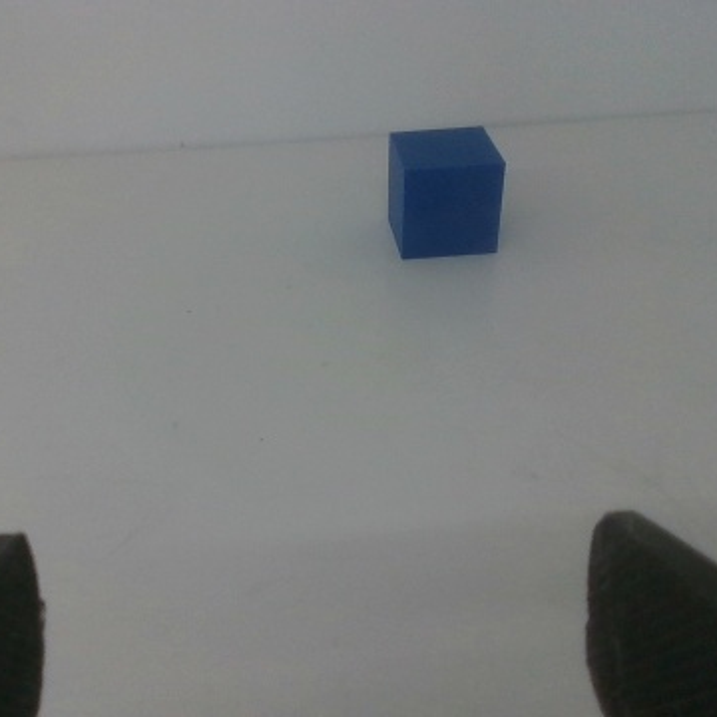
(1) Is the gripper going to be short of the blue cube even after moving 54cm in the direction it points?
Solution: no
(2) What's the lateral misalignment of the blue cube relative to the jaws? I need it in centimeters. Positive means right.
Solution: 7
